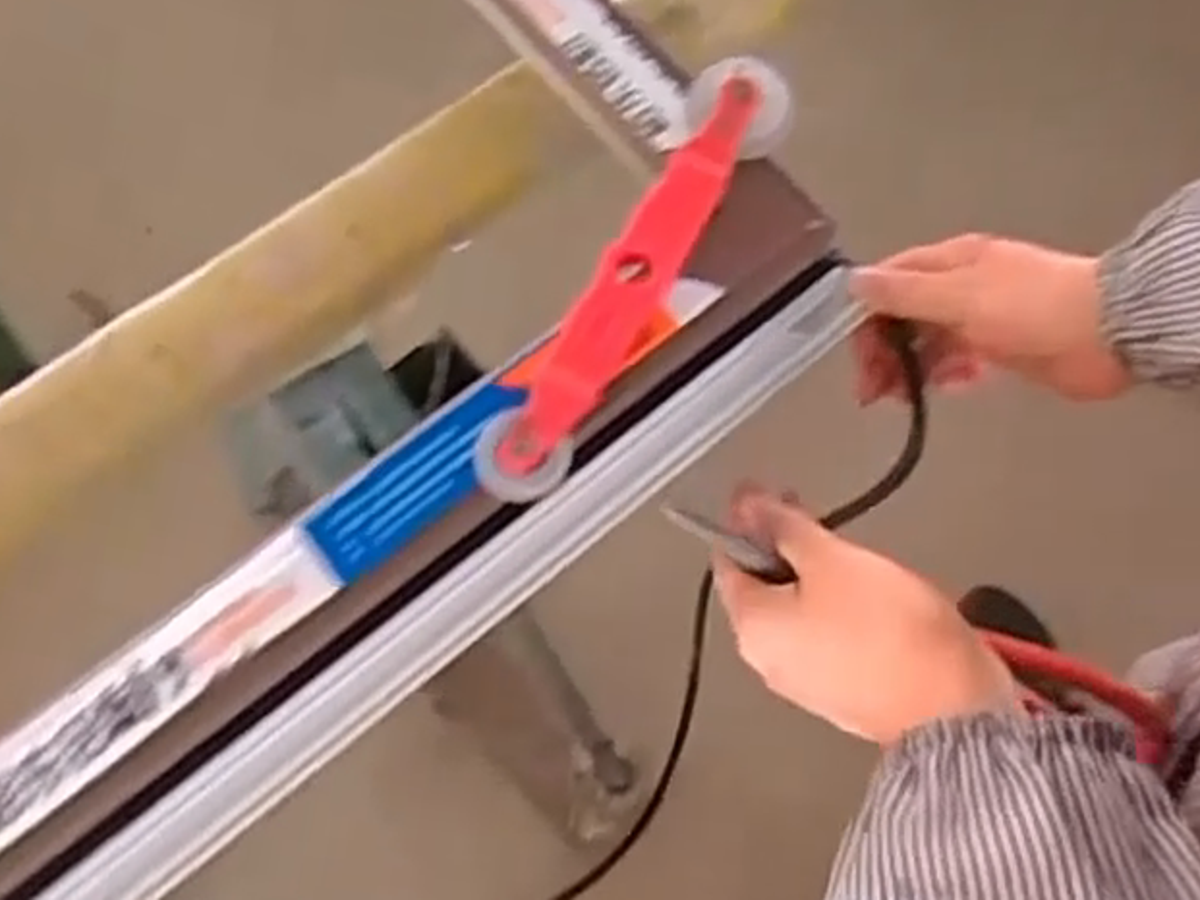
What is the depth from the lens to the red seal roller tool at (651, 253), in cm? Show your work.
Opposite edges: (773, 69), (497, 499)
Physical span parallel to the image plane ≈ 19.1 cm
Span in pixels = √((773 - 497)² + (499 - 69)²) = 511 px
Focal length ≈ 1340 px
Depth = focal length · physical span / span in pixels = 1340 · 19.1 / 511 = 50.1 cm
